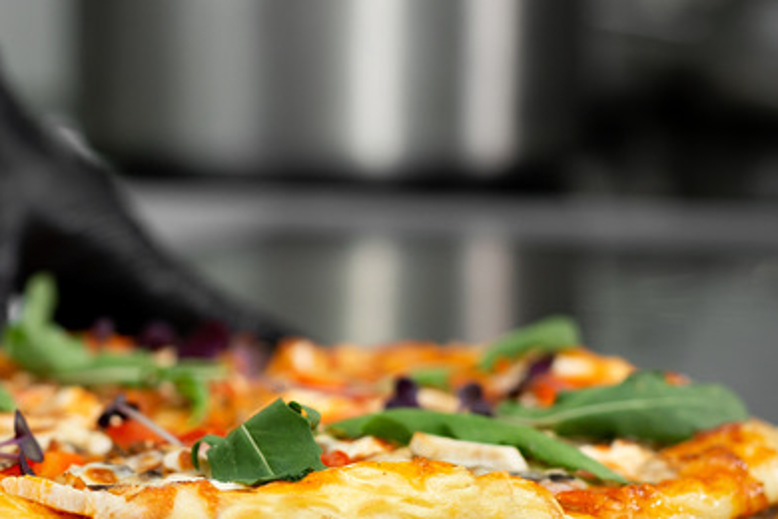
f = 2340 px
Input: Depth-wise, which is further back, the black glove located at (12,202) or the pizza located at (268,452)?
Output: black glove
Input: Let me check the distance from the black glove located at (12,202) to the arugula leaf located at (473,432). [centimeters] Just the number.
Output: 30.9
